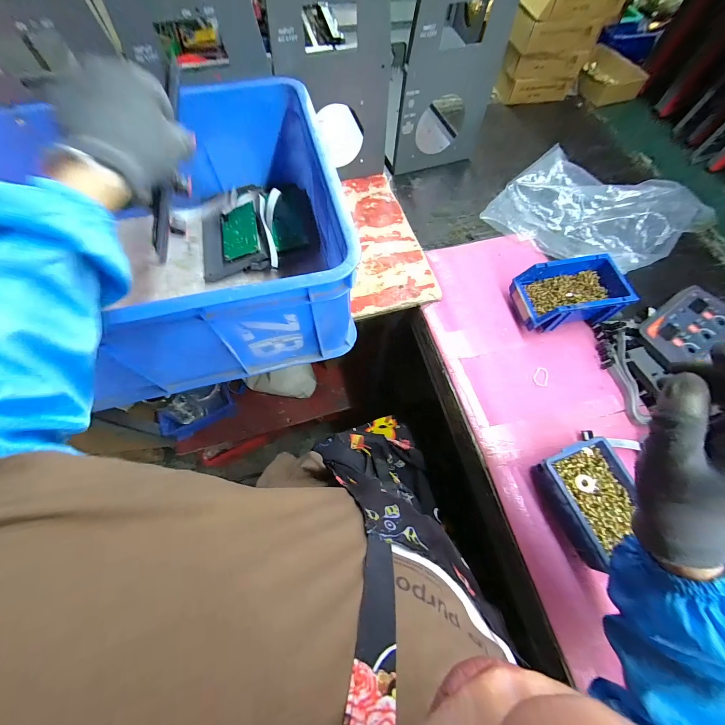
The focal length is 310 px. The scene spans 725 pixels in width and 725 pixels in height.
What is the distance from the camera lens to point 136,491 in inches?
7.47

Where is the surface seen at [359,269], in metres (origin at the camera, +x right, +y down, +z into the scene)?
(-0.006, -0.178, 0.587)

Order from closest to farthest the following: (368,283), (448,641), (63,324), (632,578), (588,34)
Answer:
(448,641), (63,324), (632,578), (368,283), (588,34)

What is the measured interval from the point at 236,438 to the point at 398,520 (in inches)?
35.37

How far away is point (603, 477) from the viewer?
0.414 m

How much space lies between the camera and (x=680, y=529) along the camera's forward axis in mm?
214

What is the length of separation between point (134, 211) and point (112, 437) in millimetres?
1054

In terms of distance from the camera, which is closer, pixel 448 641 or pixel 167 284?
pixel 448 641

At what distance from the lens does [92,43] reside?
0.410 meters

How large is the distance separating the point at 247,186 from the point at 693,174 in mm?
988

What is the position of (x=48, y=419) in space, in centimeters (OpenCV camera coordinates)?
(-21.2, 3.8, 20.7)

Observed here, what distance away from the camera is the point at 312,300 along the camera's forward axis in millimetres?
354

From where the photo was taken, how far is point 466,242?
63.1 centimetres

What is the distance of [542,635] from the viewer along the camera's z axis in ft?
1.318

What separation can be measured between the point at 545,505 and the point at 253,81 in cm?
78.1

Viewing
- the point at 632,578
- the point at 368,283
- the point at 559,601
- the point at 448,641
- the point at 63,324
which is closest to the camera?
the point at 448,641

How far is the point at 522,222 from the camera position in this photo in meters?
0.634

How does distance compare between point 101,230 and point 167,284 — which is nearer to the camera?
point 101,230

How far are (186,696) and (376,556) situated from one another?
12.4 centimetres

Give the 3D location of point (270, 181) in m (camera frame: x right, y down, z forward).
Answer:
(-0.181, -0.354, 0.600)

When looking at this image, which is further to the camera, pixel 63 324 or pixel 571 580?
pixel 571 580

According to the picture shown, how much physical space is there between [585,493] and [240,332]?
0.501m

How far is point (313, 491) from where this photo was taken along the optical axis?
0.264m
